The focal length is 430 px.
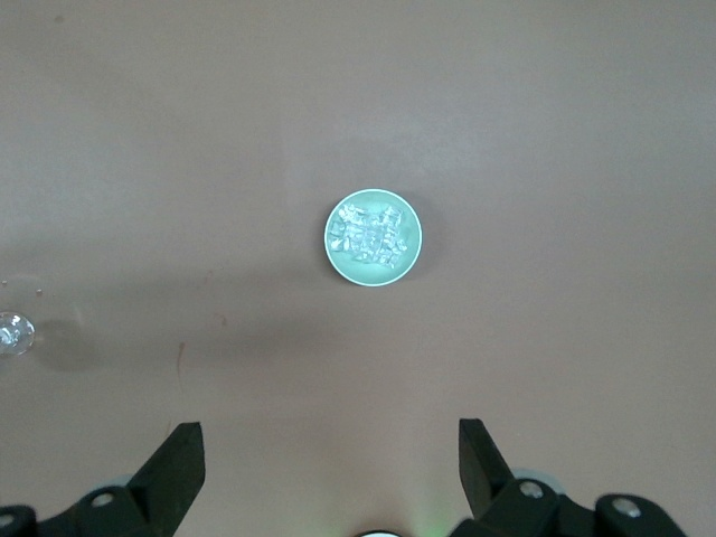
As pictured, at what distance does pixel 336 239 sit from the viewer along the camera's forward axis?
62.4 cm

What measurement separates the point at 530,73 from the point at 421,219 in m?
0.26

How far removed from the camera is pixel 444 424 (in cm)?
70.9

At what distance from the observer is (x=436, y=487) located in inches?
28.67

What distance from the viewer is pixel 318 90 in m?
0.62

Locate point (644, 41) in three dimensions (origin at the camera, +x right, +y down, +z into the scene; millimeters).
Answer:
(408, -328, 616)

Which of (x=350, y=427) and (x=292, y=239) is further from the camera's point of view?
(x=350, y=427)

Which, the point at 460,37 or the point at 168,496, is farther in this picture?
the point at 460,37

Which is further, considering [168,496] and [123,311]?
[123,311]

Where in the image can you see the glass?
(12, 332)

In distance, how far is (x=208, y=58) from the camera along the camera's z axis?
23.85 inches

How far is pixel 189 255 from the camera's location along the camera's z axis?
2.135 feet

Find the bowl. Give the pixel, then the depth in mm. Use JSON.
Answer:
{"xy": [335, 241], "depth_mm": 623}

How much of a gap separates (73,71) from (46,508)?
69.6cm

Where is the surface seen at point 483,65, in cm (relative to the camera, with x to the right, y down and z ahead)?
(17.7, -29.4, 61.6)

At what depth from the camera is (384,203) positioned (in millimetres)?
626

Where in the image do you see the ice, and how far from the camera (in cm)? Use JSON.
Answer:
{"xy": [371, 232], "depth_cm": 63.1}

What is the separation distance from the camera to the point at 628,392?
0.71 m

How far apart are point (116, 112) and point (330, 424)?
0.57 m

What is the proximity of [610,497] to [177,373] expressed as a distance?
2.256 ft
